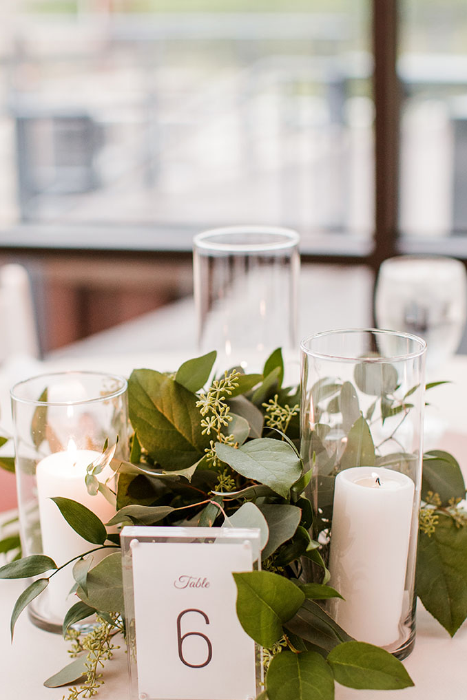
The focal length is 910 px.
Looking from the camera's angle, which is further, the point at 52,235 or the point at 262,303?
the point at 52,235

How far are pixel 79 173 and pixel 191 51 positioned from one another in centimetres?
57

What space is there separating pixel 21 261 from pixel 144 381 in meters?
2.14

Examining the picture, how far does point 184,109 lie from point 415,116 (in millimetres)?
993

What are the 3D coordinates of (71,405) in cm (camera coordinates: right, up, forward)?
(-13, -4, 70)

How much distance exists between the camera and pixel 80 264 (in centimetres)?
275

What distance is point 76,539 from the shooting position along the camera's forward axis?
70cm

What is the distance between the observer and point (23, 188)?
2952mm

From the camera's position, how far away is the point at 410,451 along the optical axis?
2.15 ft

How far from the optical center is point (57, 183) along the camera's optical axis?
3.15 metres

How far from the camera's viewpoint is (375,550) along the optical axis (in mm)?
641

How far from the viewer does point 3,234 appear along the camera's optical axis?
2729 millimetres

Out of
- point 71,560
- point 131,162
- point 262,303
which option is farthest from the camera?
point 131,162

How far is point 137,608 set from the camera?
61 centimetres

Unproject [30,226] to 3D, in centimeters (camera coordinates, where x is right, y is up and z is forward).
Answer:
(-62, 38, 277)

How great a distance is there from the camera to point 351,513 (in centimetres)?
64

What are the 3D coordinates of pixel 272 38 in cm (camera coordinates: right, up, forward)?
(13, 106, 310)

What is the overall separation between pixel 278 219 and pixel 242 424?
2.39 m

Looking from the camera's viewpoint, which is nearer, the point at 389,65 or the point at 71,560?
the point at 71,560

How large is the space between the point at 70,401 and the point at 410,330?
0.59 metres

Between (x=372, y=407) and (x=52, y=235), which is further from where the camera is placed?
(x=52, y=235)

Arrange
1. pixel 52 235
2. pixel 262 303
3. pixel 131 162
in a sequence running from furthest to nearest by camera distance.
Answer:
pixel 131 162 → pixel 52 235 → pixel 262 303

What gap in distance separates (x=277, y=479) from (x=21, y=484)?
0.24 m
